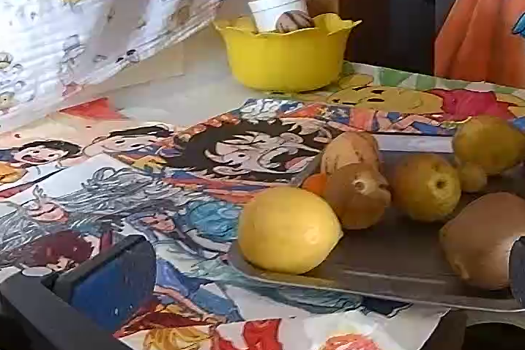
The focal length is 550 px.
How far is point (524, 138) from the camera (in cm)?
47.0
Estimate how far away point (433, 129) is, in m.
0.592
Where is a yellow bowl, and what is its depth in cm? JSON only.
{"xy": [295, 61], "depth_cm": 75.5}
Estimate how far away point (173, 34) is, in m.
0.753
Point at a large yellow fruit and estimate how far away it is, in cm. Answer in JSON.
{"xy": [287, 230], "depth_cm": 32.0}
